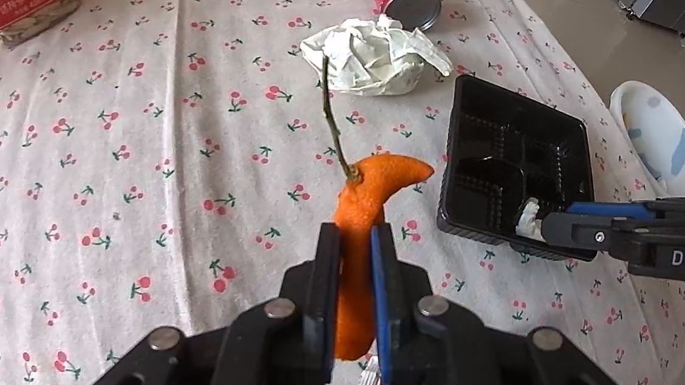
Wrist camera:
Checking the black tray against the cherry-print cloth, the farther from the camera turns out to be the black tray.
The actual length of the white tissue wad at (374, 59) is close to 3.4 in.
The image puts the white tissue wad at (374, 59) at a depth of 9.3 in.
